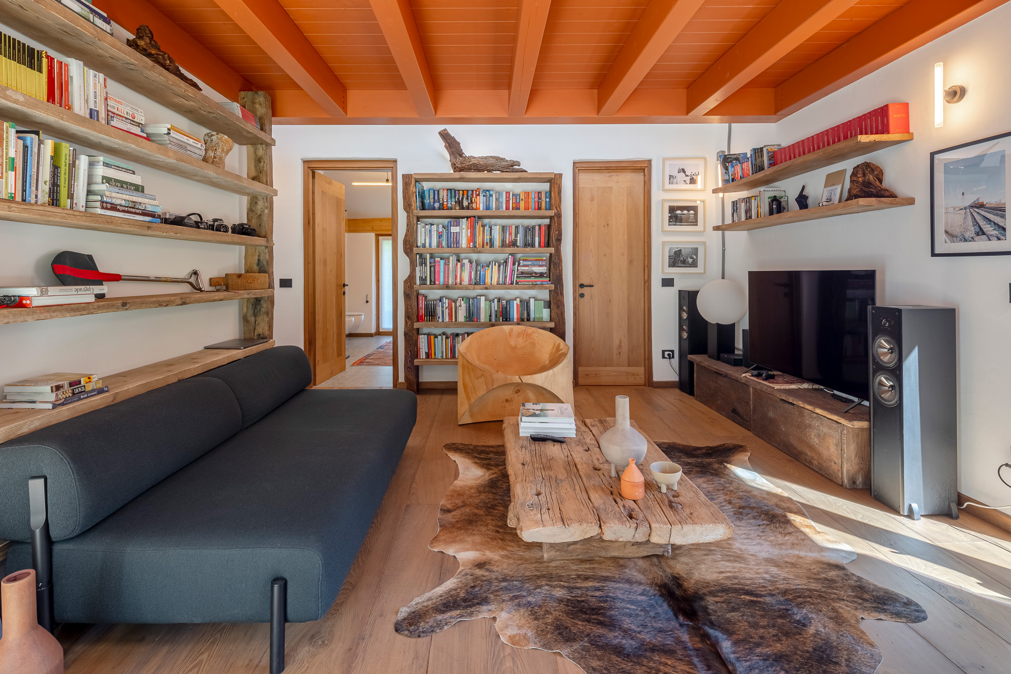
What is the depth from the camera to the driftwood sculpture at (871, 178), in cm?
302.1
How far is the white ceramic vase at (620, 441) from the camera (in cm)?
205.7
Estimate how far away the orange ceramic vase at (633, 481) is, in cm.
184.5
